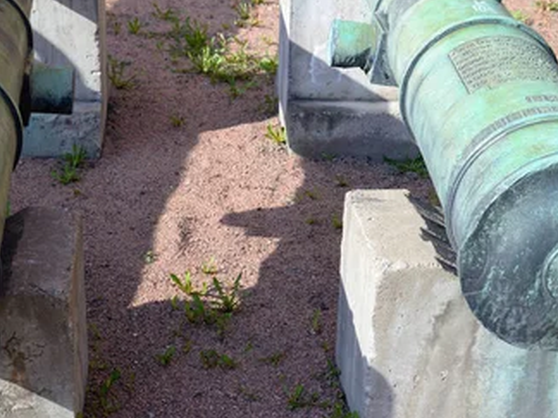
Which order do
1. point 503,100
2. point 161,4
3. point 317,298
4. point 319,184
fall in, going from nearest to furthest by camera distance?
1. point 503,100
2. point 317,298
3. point 319,184
4. point 161,4

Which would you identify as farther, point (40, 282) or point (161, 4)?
point (161, 4)

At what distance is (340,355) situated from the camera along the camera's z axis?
4060 mm

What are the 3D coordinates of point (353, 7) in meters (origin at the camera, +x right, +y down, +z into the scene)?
(0.36, -0.96, 5.54)

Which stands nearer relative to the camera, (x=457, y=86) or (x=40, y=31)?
(x=457, y=86)

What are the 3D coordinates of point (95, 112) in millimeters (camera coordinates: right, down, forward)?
(-885, -465, 5567)

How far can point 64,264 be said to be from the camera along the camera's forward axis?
3.55 m

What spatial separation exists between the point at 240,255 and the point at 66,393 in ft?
4.55

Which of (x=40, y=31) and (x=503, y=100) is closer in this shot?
(x=503, y=100)

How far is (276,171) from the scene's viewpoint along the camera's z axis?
5.55 m

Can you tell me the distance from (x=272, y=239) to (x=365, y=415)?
1382 millimetres

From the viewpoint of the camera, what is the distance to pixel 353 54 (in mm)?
4290

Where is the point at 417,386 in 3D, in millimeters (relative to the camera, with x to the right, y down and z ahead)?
(429, 549, 3659)

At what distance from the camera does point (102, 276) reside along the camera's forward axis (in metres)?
4.62

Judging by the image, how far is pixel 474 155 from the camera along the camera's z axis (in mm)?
3089

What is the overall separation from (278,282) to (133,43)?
2.82 m

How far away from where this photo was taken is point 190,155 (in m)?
5.67

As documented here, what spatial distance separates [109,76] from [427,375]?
10.9 ft

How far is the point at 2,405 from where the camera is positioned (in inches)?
140

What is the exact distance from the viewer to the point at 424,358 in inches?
142

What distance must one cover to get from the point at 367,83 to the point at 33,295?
2.70 meters

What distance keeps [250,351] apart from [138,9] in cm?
385

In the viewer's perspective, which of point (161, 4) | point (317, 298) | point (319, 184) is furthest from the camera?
point (161, 4)
